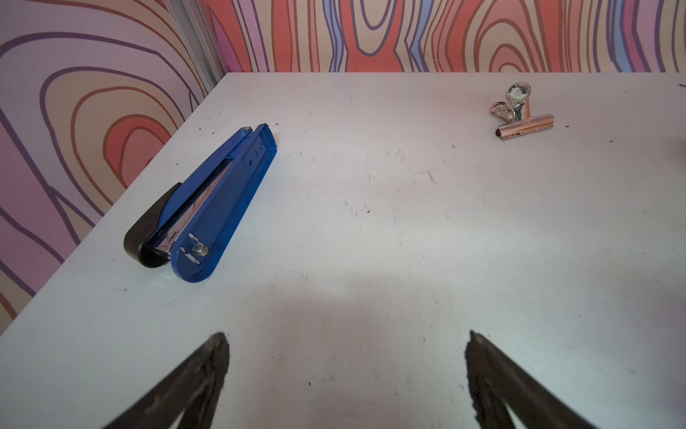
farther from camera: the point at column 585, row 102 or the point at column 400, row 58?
My answer is the point at column 400, row 58.
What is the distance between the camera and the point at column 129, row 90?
11.7 in, roughly.
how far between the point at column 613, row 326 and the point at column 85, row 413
About 12.8 in.
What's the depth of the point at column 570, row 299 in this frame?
6.4 in or so.
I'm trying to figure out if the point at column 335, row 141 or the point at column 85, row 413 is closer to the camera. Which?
Should be the point at column 85, row 413.
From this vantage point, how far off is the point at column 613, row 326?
The point at column 613, row 326 sits about 6.0 in away.
